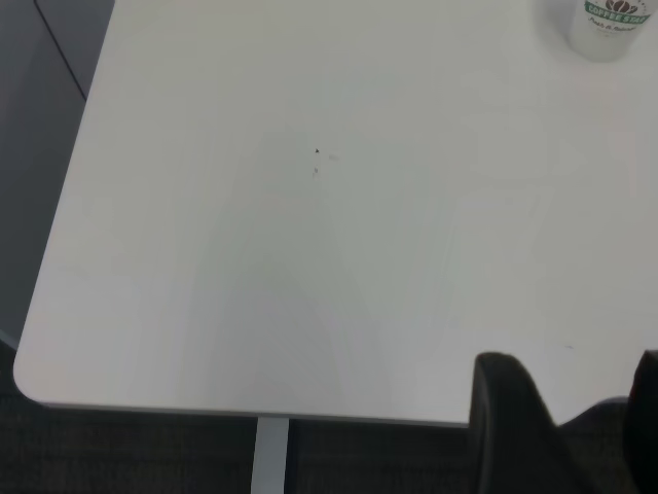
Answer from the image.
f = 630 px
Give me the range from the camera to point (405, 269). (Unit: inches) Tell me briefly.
Somewhere near 20.3 inches.

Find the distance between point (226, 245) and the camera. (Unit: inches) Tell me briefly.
Point (226, 245) sits about 20.7 inches away.

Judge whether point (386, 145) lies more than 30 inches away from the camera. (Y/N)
N.

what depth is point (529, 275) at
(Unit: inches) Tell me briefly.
It's roughly 20.2 inches from the lens.

